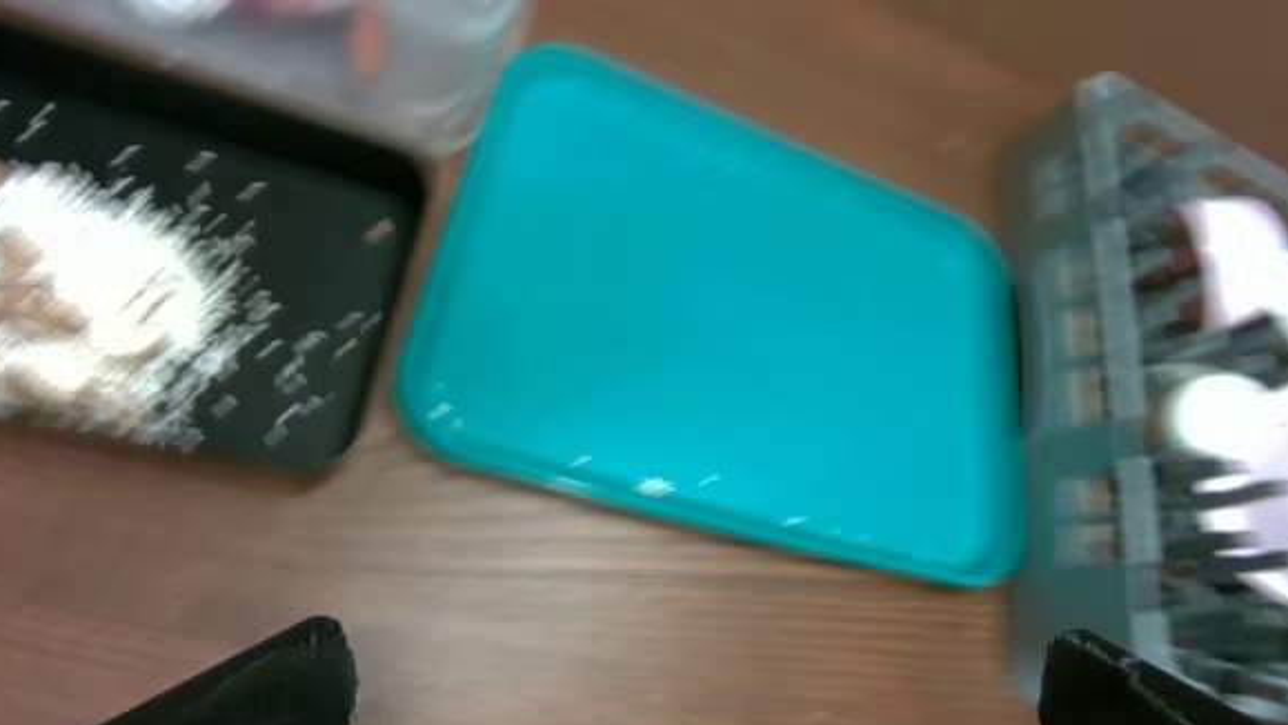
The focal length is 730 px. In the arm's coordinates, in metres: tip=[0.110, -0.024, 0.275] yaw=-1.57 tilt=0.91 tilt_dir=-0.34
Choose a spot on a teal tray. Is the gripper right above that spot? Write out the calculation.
Teal tray: at (710, 343)
Going straight down, the gripper lands at: (452, 681)
Offset right in the picture ≈ 0.131 m
Offset up in the picture ≈ 0.205 m
Picture right, in the arm's axes = (cos(yaw), sin(yaw)) = (cos(-1.57), sin(-1.57)) = (0.001, -1.000)
Picture up, in the arm's axes = (-sin(yaw), cos(yaw)) = (1.000, 0.001)
Move = offset right × picture right + offset up × picture up = 0.131 × (0.001, -1.000) + 0.205 × (1.000, 0.001) = (0.205, -0.131) m
New position = tip + move = (0.110, -0.024) + (0.205, -0.131) = (0.315, -0.155) m
Distance to move = √(0.205² + (-0.131)²) = 0.243 m
Lined up (within 0.02 m)? 0.243 ≥ 0.02, so no
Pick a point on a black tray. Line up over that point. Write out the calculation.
Black tray: at (345, 185)
Going straight down, the gripper lands at: (452, 681)
Offset right in the picture ≈ -0.093 m
Offset up in the picture ≈ 0.256 m
Picture right, in the arm's axes = (cos(yaw), sin(yaw)) = (cos(-1.57), sin(-1.57)) = (0.001, -1.000)
Picture up, in the arm's axes = (-sin(yaw), cos(yaw)) = (1.000, 0.001)
Move = offset right × picture right + offset up × picture up = -0.093 × (0.001, -1.000) + 0.256 × (1.000, 0.001) = (0.256, 0.093) m
New position = tip + move = (0.110, -0.024) + (0.256, 0.093) = (0.366, 0.069) m
Distance to move = √(0.256² + 0.093²) = 0.272 m
Lined up before the move (within 0.02 m)? 0.272 ≥ 0.02, so no
